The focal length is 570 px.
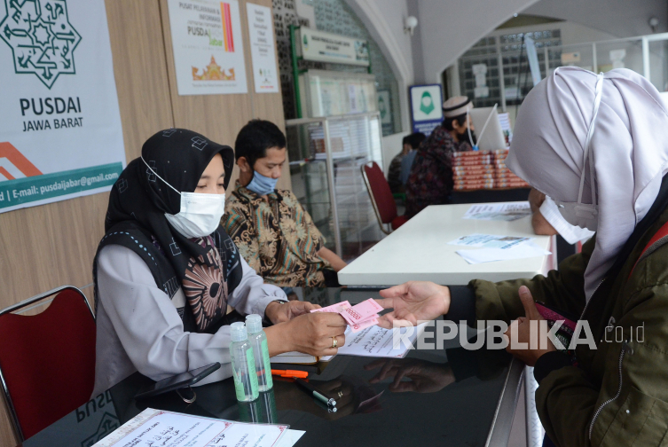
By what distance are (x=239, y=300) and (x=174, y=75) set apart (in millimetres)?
1899

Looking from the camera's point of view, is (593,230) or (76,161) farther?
(76,161)

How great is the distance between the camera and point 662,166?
1.03m

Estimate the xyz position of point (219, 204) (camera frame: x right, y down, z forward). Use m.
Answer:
(-0.32, -0.05, 1.59)

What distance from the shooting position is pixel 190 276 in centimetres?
155

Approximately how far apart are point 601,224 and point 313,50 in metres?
5.18

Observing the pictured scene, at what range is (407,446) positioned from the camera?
944mm

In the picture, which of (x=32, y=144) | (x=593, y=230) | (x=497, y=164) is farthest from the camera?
(x=497, y=164)

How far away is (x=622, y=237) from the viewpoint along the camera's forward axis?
1.08 metres

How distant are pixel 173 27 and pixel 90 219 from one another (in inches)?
49.3

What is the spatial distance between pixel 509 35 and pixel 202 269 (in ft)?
42.2

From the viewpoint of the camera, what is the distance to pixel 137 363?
1342 mm

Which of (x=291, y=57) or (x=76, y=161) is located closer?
(x=76, y=161)

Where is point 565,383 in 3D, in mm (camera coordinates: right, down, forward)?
(438, 303, 1077)

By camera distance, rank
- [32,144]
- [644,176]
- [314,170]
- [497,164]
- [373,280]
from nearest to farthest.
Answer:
[644,176], [373,280], [32,144], [497,164], [314,170]

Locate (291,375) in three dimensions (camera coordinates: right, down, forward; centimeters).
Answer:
(-9, 33, 125)

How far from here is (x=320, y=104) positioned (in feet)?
19.1

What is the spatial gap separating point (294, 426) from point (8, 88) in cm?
200

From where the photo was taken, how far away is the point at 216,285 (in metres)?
1.65

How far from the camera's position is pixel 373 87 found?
7.42 metres

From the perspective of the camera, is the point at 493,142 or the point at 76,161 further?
the point at 493,142

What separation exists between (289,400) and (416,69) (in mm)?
8934

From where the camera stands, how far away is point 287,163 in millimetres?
4455
